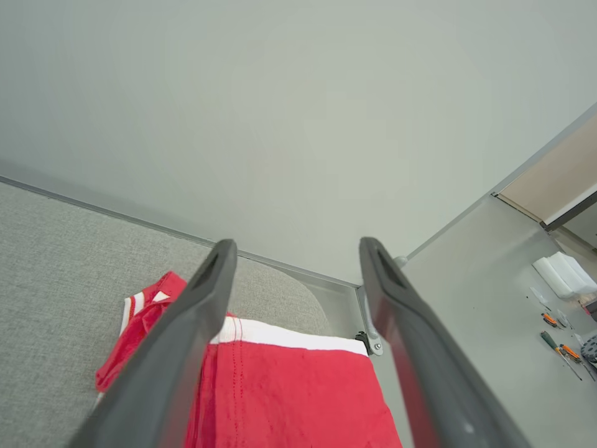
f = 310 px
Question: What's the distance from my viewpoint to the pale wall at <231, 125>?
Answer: 52.6 cm

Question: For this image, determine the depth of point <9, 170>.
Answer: 53.8 cm

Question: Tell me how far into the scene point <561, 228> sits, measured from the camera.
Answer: 316.5 cm

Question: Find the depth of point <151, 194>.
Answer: 61.9 cm

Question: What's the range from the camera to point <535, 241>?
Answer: 276.6 cm

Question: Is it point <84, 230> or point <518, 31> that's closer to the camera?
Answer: Point <84, 230>

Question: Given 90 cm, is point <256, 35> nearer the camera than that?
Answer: Yes

